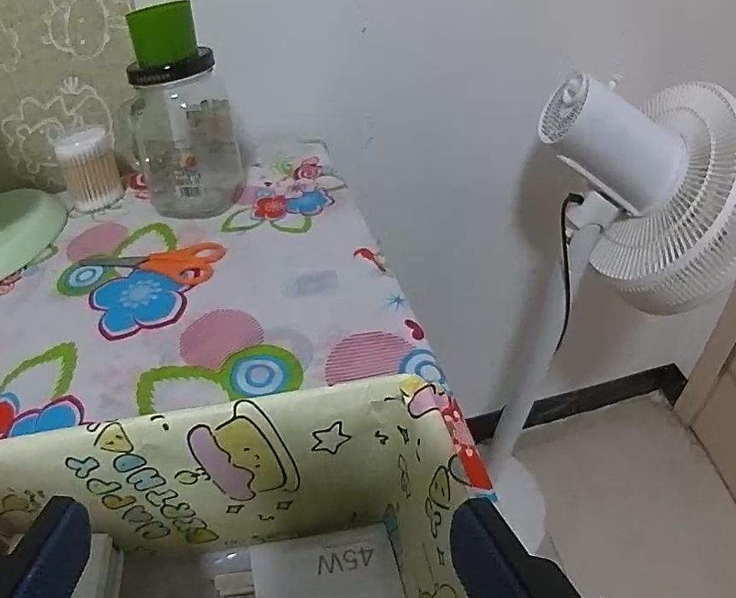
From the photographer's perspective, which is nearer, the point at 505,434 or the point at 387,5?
the point at 387,5

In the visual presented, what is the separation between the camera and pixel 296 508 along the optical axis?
18.9 centimetres

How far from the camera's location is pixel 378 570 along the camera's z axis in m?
0.179

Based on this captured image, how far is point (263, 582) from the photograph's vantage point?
171mm

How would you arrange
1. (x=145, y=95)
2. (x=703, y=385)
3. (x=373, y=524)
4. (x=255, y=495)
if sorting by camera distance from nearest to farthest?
(x=255, y=495)
(x=373, y=524)
(x=145, y=95)
(x=703, y=385)

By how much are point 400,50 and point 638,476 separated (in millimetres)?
1003

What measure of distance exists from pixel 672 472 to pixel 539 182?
798mm

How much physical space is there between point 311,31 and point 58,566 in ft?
1.779

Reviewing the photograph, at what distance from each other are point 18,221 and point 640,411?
1.310 meters

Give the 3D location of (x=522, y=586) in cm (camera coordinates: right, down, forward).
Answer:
(2.8, 4.7, 7.8)

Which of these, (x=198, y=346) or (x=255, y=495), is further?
(x=198, y=346)

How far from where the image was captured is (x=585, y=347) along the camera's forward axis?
3.370ft

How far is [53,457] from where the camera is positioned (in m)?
0.146

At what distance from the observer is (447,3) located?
1.717 feet

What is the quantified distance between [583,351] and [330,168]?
0.748 m

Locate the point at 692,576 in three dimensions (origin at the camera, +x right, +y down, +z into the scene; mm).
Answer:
(712, 531, 846)

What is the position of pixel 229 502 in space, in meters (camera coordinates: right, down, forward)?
(-0.049, 0.074, 0.178)

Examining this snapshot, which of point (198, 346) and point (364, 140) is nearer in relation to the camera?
point (198, 346)

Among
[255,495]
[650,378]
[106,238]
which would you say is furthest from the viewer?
[650,378]

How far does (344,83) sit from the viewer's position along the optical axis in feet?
1.811

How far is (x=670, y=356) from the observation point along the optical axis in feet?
3.748

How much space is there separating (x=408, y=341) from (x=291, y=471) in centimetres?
16.1

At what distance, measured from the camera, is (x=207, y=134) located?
399 mm
